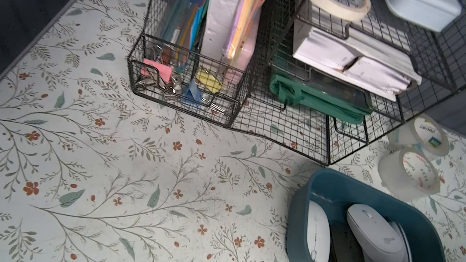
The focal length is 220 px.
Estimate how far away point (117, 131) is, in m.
0.355
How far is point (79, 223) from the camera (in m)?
0.290
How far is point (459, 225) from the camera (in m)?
0.470
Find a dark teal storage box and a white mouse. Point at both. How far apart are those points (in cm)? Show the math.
Dark teal storage box: pixel (333, 190), depth ≈ 38.4 cm
White mouse: pixel (381, 242), depth ≈ 33.3 cm
Offset in the image plane ≈ 8.2 cm
Depth offset = 38.4 − 33.3 = 5.1 cm
Distance = √(offset in the image plane² + depth offset²) = √(8.2² + 5.1²) = 9.7 cm
